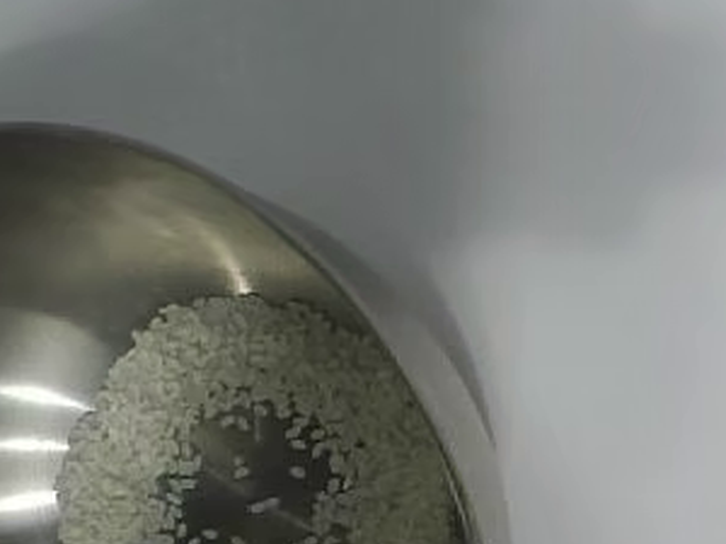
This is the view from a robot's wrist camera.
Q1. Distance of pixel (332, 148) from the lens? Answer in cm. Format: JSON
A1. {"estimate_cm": 33.1}

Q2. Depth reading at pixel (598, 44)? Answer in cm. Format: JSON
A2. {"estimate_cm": 30.4}

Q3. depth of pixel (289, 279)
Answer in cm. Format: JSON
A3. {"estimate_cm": 33.0}

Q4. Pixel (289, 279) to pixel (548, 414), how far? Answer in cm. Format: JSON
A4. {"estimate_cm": 7.7}

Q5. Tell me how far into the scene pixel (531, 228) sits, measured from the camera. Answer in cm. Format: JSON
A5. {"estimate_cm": 31.1}

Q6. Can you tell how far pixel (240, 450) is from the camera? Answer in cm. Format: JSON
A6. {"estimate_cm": 34.1}

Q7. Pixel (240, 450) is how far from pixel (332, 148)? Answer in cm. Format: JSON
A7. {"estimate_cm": 8.6}

